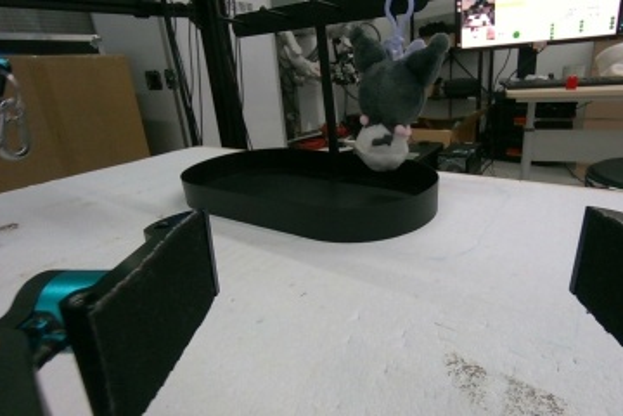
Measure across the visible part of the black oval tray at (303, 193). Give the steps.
True span ~ 25.2 cm
Edges: (183, 187), (437, 203)
Apparent span = sqrt((437 - 183)**2 + (203 - 187)**2) = 255 px
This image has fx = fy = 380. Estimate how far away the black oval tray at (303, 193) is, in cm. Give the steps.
Depth = focal length * true span / apparent span = 380 * 25.2 / 255 = 37.6 cm
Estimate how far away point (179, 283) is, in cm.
7.9
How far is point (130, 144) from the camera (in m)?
2.006
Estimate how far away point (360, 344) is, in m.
0.191
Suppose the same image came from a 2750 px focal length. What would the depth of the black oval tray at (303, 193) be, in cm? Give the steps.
Depth = focal length * true span / apparent span = 2750 * 25.2 / 255 = 271.8 cm
